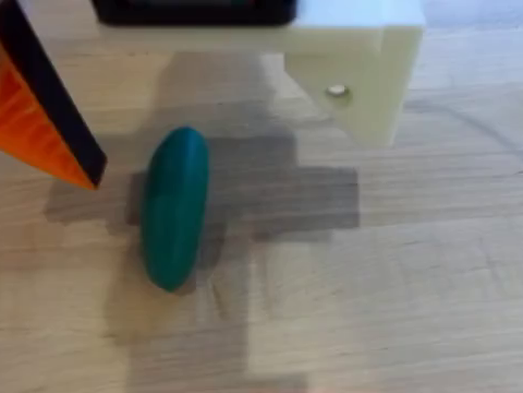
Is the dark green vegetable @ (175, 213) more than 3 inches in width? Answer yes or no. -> No
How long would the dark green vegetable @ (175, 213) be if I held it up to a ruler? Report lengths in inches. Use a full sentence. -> Measured along its longest side, the dark green vegetable @ (175, 213) is about 3.3 inches.
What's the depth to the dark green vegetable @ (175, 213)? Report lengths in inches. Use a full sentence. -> The dark green vegetable @ (175, 213) sits 7.5 inches from the camera.
